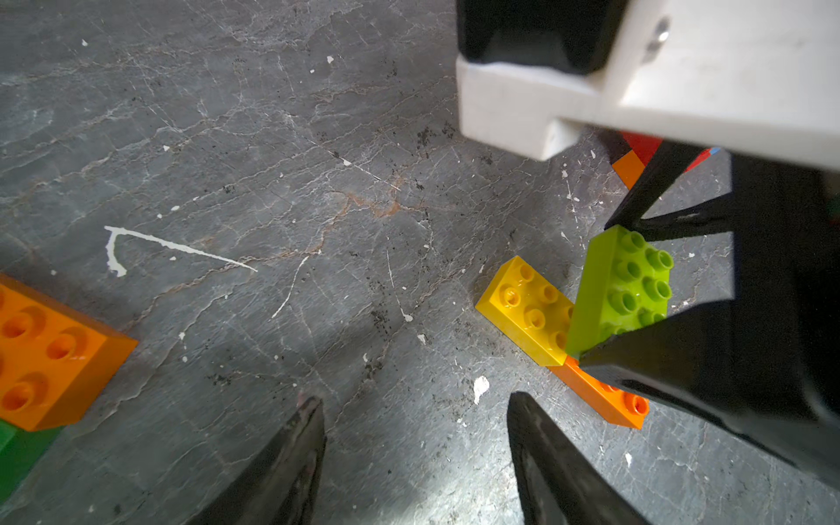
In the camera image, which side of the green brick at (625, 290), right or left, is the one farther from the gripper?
right
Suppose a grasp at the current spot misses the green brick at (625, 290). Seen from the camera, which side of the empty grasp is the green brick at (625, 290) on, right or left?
right
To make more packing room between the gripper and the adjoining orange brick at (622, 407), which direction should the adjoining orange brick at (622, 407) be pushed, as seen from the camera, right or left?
right
